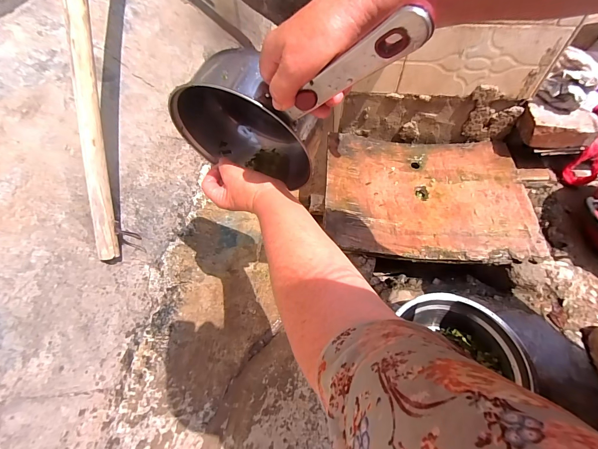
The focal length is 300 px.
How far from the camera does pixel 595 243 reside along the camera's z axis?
608 millimetres

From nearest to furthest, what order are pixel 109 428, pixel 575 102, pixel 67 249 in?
pixel 109 428 < pixel 67 249 < pixel 575 102

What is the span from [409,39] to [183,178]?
707 millimetres

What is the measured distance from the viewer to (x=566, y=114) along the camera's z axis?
612 mm

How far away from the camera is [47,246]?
513 millimetres

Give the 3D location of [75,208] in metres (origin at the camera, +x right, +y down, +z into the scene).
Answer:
(-0.415, -0.029, 0.565)

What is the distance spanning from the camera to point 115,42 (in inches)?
29.95

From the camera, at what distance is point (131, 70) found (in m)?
0.768

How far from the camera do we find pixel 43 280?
499 millimetres

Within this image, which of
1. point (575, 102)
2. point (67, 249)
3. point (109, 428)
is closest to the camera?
point (109, 428)

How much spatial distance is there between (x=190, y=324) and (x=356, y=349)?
1.863ft

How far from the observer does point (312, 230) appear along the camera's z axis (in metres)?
0.311

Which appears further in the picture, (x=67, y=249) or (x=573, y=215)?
(x=573, y=215)

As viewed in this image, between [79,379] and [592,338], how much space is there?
84.8 centimetres

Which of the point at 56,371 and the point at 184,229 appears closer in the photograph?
the point at 56,371

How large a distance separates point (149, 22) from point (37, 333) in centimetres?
82.3

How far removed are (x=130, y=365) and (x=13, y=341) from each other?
172 mm

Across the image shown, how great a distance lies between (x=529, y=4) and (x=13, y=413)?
688 mm

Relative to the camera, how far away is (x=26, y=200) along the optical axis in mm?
513

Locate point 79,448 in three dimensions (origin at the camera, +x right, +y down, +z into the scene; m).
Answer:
(-0.303, 0.309, 0.420)

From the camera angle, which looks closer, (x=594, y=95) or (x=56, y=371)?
(x=56, y=371)

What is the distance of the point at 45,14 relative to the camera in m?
0.659

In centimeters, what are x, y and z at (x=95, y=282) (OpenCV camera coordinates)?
(-37.2, 10.6, 55.8)
